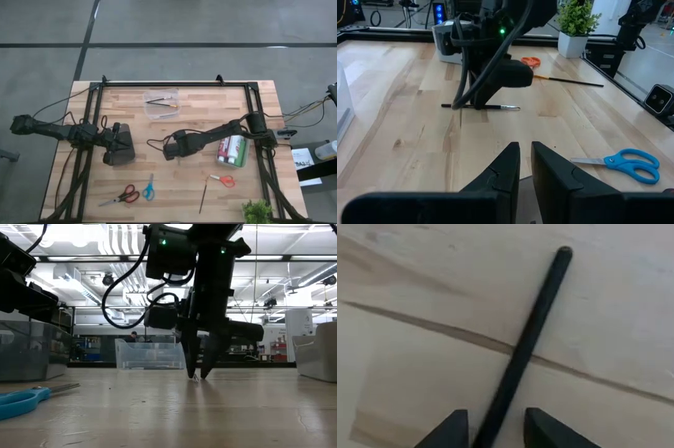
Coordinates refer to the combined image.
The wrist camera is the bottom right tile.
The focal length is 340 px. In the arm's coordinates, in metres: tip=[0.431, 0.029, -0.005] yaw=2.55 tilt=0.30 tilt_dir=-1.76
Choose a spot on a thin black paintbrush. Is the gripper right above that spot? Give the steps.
Thin black paintbrush: at (520, 356)
Where the gripper would land: (503, 429)
Offset right in the picture: about 0.005 m
Offset up in the picture: about 0.024 m
Picture right, in the arm's axes = (cos(yaw), sin(yaw)) = (cos(2.55), sin(2.55)) = (-0.830, 0.558)
Picture up, in the arm's axes = (-sin(yaw), cos(yaw)) = (-0.558, -0.830)
Move = offset right * picture right + offset up * picture up = 0.005 * (-0.830, 0.558) + 0.024 * (-0.558, -0.830) = (-0.018, -0.017) m
Target = tip + move = (0.431, 0.029) + (-0.018, -0.017) = (0.413, 0.012) m
Distance to move = sqrt((-0.018)^2 + (-0.017)^2) = 0.025 m
Lined up (within 0.02 m)? 0.025 >= 0.02, so no
